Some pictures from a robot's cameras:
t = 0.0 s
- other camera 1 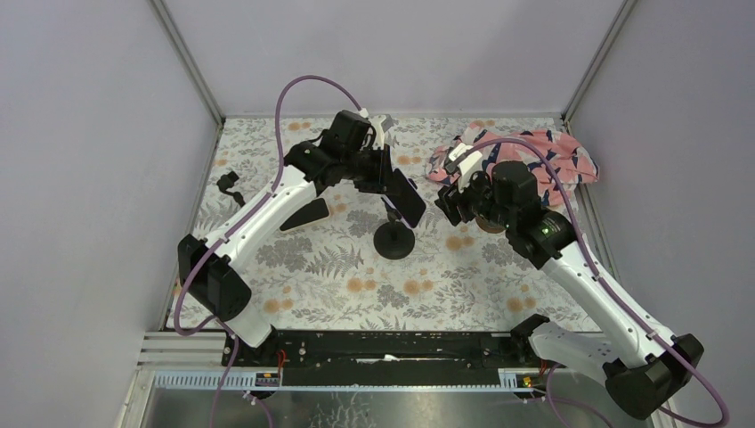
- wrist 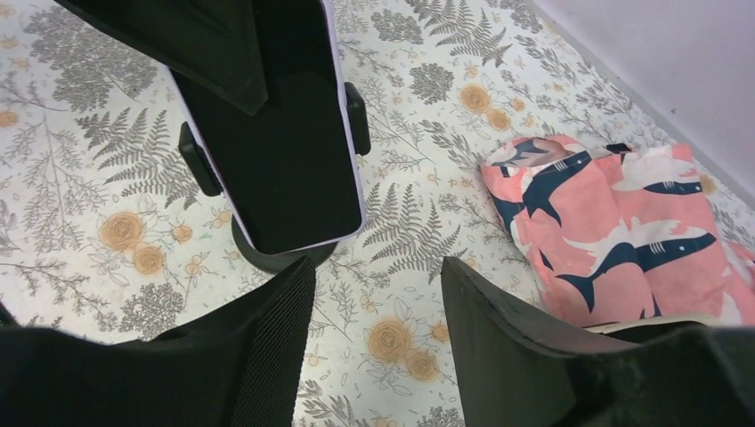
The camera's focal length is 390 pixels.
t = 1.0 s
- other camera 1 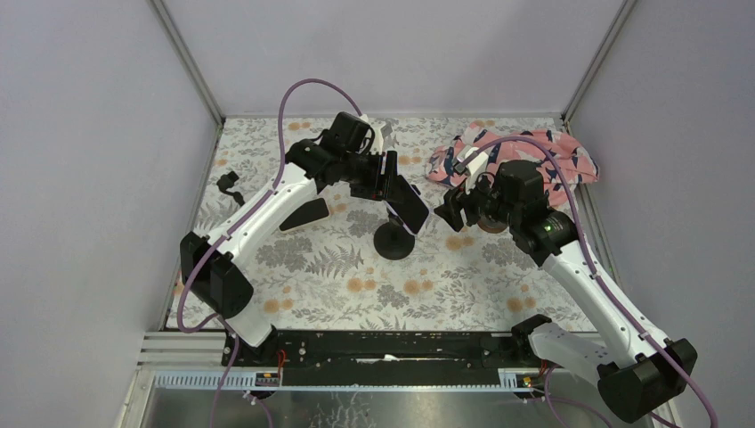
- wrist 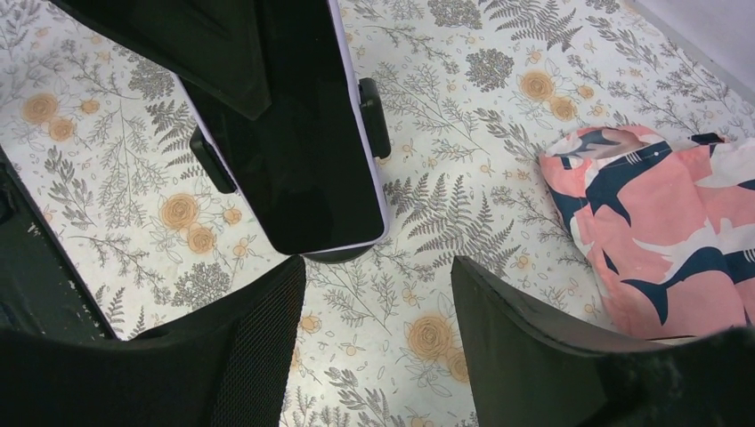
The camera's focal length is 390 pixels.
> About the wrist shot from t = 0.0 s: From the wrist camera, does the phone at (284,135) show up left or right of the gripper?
Left.
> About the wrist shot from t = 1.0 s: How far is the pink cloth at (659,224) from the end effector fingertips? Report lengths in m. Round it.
0.33 m.
